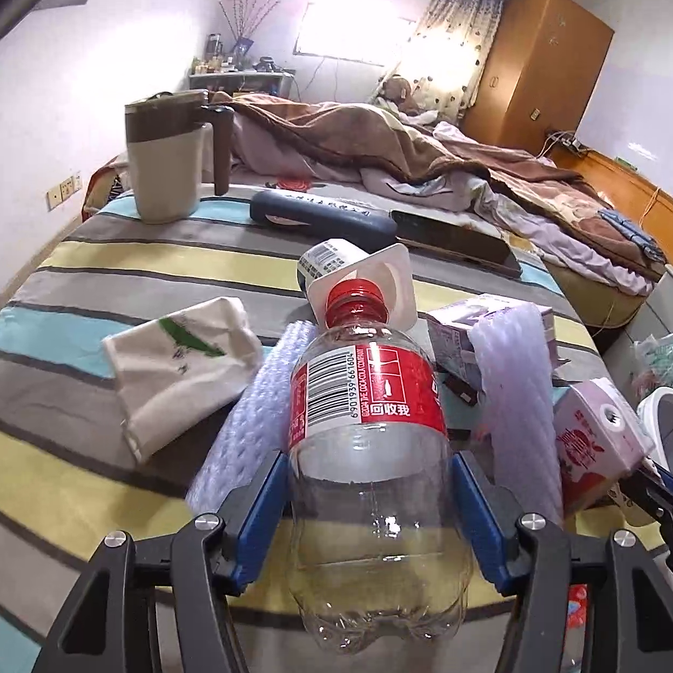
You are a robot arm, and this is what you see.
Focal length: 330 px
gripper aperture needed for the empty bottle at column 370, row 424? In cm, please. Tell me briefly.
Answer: The real-world width of the empty bottle at column 370, row 424 is close to 5.4 cm.
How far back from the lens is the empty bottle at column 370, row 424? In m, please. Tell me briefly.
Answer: The empty bottle at column 370, row 424 is at a depth of 0.102 m.
